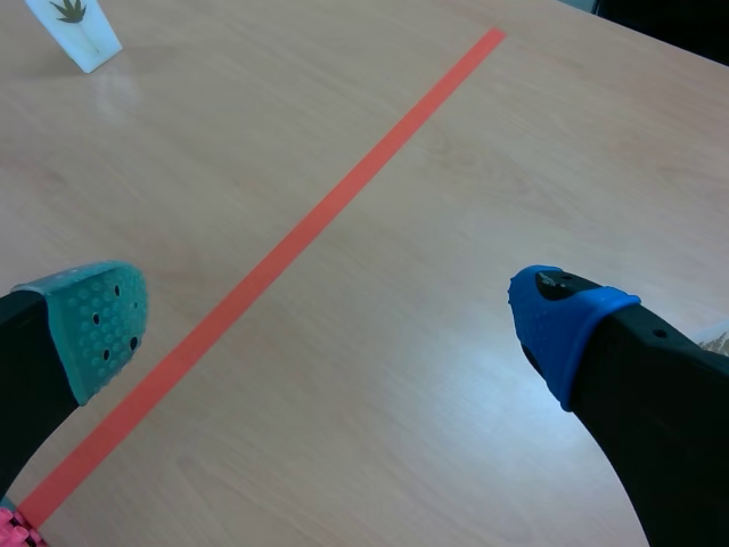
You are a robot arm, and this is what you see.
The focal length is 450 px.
Check: the point at (302, 286) nearer than 20 centimeters to camera? No.
From where the camera is, is the point at (662, 223) the more distant one compared to the point at (164, 522)? Yes.
From where the camera is, is the point at (41, 161) the more distant one compared to the point at (256, 392)? Yes.
